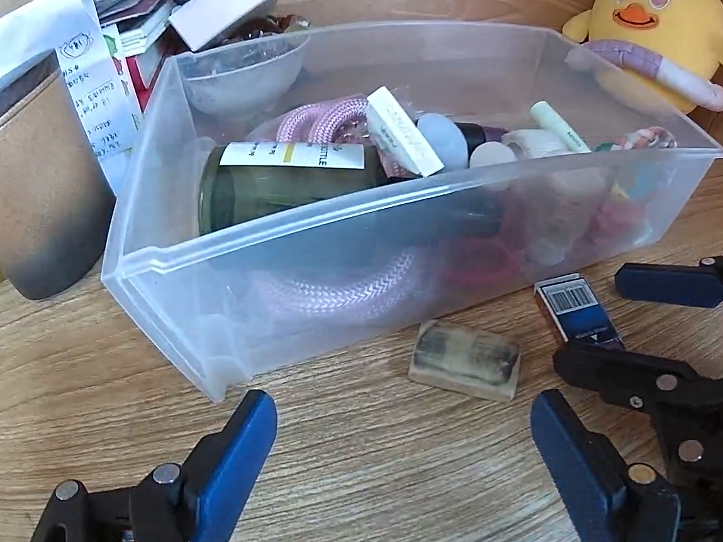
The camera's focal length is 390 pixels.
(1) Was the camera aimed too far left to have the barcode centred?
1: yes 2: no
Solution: 1: yes
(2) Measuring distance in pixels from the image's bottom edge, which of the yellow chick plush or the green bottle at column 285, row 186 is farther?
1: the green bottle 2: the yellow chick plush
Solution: 2: the yellow chick plush
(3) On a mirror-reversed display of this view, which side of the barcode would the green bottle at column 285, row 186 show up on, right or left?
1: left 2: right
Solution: 2: right
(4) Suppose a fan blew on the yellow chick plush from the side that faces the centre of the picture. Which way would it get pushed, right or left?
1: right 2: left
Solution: 1: right
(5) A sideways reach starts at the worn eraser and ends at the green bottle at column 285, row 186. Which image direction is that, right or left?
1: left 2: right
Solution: 1: left
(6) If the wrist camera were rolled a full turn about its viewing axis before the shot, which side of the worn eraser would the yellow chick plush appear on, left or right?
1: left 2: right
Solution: 2: right
